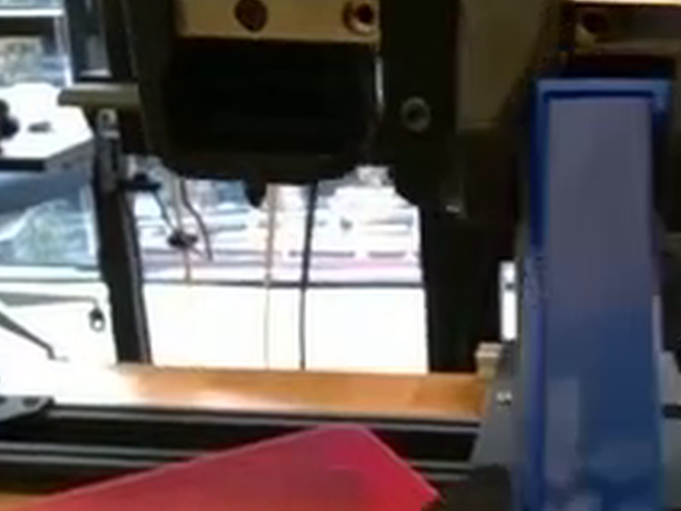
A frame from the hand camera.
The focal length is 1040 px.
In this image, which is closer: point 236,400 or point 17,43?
point 236,400
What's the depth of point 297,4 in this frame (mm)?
186
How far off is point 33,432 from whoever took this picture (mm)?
624
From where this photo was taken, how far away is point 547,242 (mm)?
104
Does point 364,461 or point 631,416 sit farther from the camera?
point 364,461
